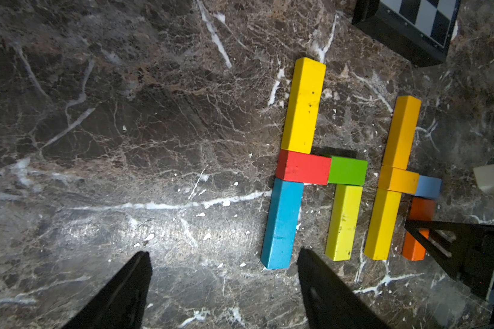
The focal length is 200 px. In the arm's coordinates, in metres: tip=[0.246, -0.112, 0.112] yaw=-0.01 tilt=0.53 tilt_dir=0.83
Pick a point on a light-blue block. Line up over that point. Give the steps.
Light-blue block: at (285, 203)
Where the gripper would land: (182, 194)
Error right in the picture ≈ 0.103 m
Error up in the picture ≈ -0.016 m
Picture right, in the arm's axes = (cos(yaw), sin(yaw)) = (cos(-0.01), sin(-0.01)) = (1.000, -0.010)
Picture up, in the arm's axes = (-sin(yaw), cos(yaw)) = (0.010, 1.000)
Move = error right * picture right + error up * picture up = 0.103 * (1.000, -0.010) + (-0.016) * (0.010, 1.000) = (0.103, -0.017) m
Target = tip + move = (0.246, -0.112) + (0.103, -0.017) = (0.349, -0.129) m
Length of the move = sqrt(0.103^2 + (-0.017)^2) = 0.104 m
Lined up already (within 0.02 m)? 0.104 >= 0.02, so no
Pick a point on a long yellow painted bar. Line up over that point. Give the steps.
Long yellow painted bar: at (386, 204)
Where the gripper would land: (182, 194)
Error right in the picture ≈ 0.267 m
Error up in the picture ≈ -0.038 m
Picture right, in the arm's axes = (cos(yaw), sin(yaw)) = (cos(-0.01), sin(-0.01)) = (1.000, -0.010)
Picture up, in the arm's axes = (-sin(yaw), cos(yaw)) = (0.010, 1.000)
Move = error right * picture right + error up * picture up = 0.267 * (1.000, -0.010) + (-0.038) * (0.010, 1.000) = (0.267, -0.041) m
Target = tip + move = (0.246, -0.112) + (0.267, -0.041) = (0.513, -0.153) m
Length of the move = sqrt(0.267^2 + (-0.041)^2) = 0.270 m
Lined up already (within 0.02 m)? 0.270 >= 0.02, so no
